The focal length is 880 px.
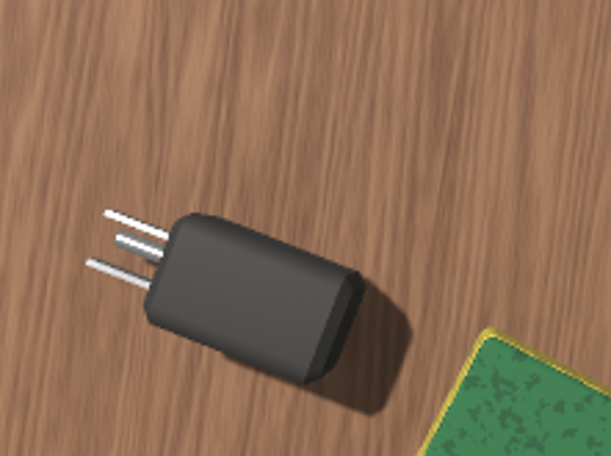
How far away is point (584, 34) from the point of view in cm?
22.7

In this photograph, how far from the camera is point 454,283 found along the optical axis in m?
0.23

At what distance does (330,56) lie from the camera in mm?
240

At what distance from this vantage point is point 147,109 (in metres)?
0.25

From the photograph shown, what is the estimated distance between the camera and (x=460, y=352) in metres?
0.23

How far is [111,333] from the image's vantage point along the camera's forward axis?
24.8cm

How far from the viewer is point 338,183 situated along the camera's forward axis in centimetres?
23.8

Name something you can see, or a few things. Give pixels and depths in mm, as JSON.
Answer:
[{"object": "charger", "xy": [244, 294], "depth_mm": 209}]
